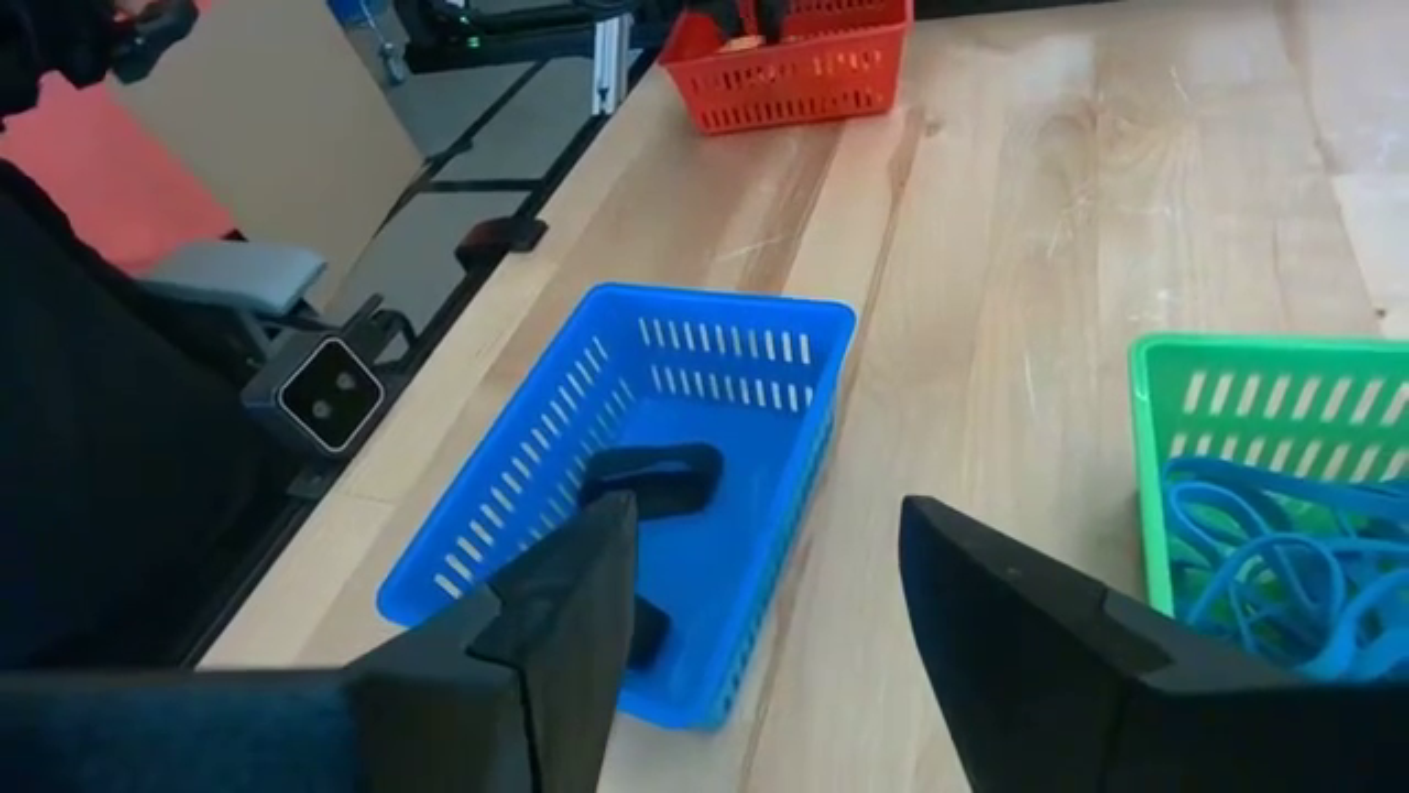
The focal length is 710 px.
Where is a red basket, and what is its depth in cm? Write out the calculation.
Pixel: (820, 78)
Edge pixels: (671, 76), (901, 51)
Span in pixels = √((901 − 671)² + (76 − 51)²) = 231 px
True span ≈ 13.7 cm
Distance = focal length × true span / span in pixels = 710 × 13.7 / 231 = 42.1 cm
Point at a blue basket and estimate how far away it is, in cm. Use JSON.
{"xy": [672, 364], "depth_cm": 30.5}
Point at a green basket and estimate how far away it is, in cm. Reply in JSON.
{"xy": [1280, 404], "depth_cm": 21.1}
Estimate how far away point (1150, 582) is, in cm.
16.6
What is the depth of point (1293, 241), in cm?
29.9
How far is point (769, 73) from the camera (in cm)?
43.0
